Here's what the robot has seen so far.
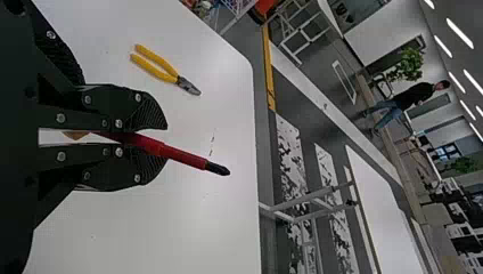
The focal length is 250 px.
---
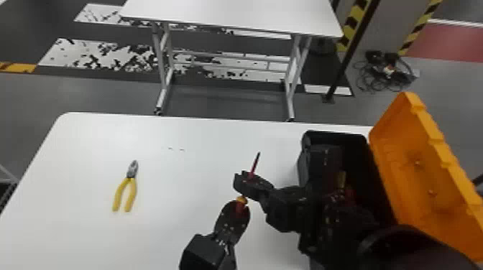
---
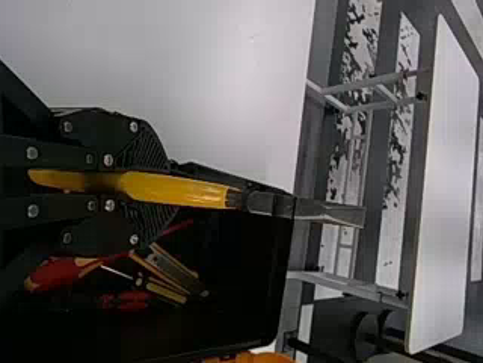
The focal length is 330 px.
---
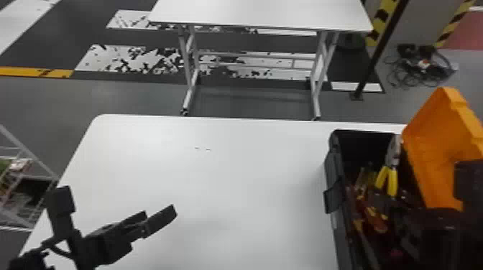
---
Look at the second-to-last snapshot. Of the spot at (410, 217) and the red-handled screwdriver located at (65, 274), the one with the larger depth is the spot at (410, 217).
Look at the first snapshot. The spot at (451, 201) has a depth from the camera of 6.59 metres.
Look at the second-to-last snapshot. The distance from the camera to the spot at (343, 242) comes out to 1.77 metres.
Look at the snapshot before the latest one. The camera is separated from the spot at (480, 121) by 4.12 metres.
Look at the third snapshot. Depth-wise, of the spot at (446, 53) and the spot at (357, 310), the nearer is the spot at (446, 53).
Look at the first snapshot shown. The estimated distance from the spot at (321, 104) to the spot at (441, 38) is 6.13 metres.
